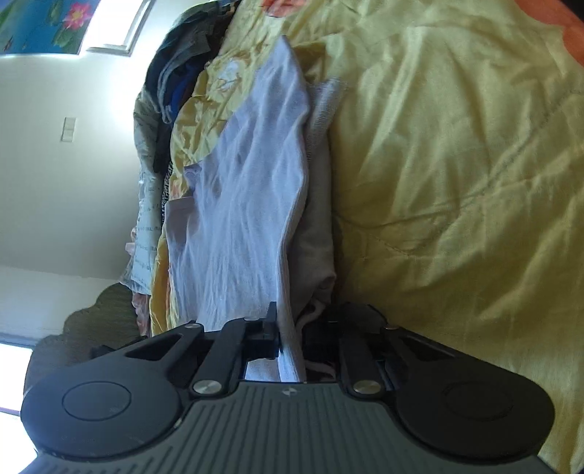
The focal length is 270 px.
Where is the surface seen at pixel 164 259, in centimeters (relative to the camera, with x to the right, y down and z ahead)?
(-28.4, 3.1, 57.9)

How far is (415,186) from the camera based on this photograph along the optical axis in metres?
0.099

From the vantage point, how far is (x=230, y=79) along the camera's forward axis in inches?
11.95

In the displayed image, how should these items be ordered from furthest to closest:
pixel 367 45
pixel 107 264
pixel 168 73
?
pixel 107 264 > pixel 168 73 > pixel 367 45

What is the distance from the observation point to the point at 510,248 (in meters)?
0.066

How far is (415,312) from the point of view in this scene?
95mm

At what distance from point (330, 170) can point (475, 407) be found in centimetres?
12.0

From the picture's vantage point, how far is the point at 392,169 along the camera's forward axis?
0.108 meters

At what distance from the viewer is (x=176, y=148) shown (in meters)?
0.436

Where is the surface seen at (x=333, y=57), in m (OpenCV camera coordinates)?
(0.029, -0.121, 0.143)

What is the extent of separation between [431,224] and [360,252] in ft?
0.121

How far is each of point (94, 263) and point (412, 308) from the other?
242.1cm

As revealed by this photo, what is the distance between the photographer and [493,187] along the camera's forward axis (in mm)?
72

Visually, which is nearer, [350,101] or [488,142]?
[488,142]

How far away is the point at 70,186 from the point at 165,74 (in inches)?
67.75

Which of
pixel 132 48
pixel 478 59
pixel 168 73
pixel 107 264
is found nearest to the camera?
pixel 478 59

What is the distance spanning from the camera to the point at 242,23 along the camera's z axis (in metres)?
0.317

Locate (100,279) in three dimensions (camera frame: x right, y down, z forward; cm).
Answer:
(-162.7, 29.6, 193.9)

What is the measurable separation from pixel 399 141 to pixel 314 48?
4.56 inches

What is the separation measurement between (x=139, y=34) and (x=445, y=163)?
2.091 m

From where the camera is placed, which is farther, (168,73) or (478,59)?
(168,73)

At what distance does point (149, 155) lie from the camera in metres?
0.824
